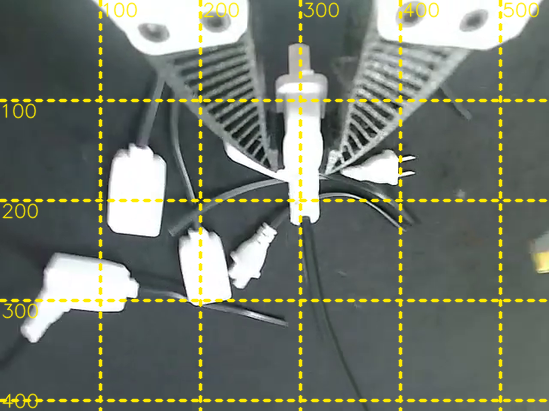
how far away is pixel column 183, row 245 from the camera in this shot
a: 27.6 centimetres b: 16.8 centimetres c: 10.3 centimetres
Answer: a
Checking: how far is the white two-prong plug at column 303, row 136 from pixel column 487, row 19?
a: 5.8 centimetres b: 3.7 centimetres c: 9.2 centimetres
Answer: a
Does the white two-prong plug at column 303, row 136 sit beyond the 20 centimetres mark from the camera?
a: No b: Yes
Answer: a
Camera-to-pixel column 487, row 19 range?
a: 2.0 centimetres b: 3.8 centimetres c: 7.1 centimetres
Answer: c
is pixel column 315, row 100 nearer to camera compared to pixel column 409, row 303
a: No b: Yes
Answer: b
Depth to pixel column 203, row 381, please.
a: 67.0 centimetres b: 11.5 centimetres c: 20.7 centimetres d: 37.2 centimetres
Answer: d
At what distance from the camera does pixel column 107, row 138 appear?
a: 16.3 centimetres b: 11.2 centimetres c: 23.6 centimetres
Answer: c
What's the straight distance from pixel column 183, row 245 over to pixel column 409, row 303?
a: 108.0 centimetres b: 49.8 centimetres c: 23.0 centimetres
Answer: c
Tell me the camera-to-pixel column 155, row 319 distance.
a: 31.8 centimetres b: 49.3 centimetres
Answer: a
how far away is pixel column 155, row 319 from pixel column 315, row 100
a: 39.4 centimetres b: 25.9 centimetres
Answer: b
